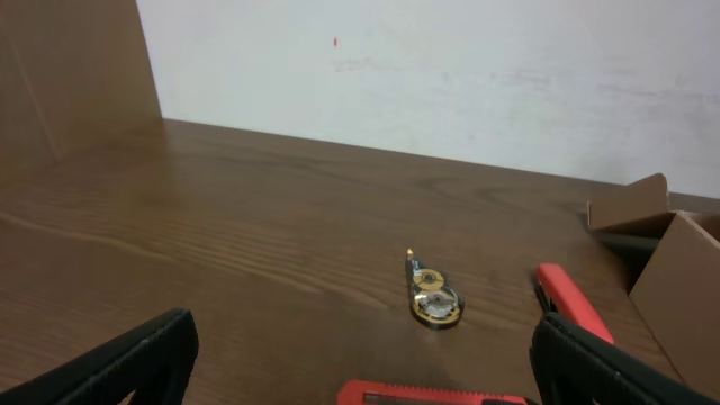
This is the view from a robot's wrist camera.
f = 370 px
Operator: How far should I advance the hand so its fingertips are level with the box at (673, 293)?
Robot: 16.6 cm.
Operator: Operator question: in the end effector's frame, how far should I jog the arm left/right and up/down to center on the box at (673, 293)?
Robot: Right 25.7 cm / down 12.6 cm.
